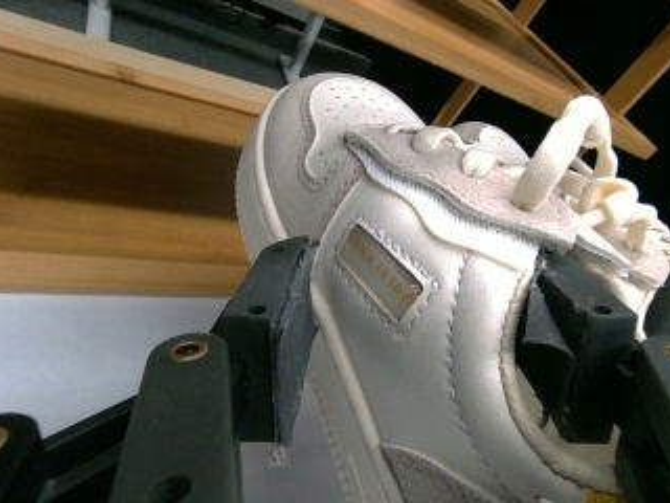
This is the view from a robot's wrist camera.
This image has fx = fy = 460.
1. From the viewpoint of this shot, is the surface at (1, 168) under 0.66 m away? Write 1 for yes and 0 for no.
1
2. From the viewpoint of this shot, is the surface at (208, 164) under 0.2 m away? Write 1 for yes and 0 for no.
0
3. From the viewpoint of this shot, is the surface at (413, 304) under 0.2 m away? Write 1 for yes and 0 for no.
1
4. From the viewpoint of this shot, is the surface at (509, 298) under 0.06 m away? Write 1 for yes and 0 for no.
0
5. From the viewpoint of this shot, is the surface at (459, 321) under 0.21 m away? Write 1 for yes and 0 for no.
1
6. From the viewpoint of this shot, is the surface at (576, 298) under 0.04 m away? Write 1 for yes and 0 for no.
0
